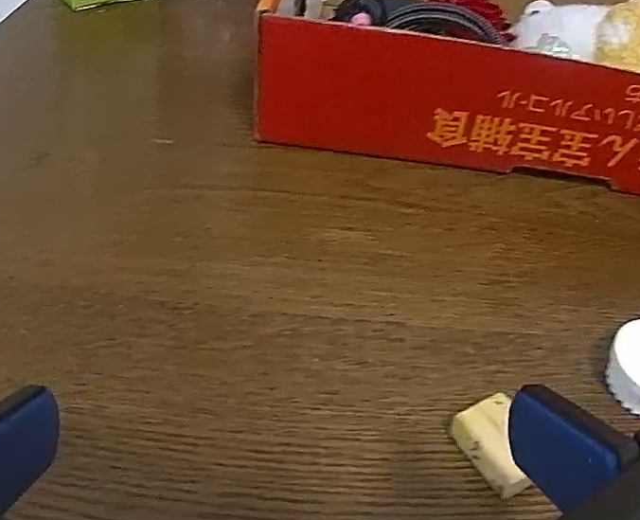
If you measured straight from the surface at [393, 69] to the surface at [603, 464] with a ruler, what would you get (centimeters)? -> 24.5 centimetres
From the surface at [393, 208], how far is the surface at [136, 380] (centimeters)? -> 14.5 centimetres
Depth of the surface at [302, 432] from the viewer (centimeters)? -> 22.3 centimetres
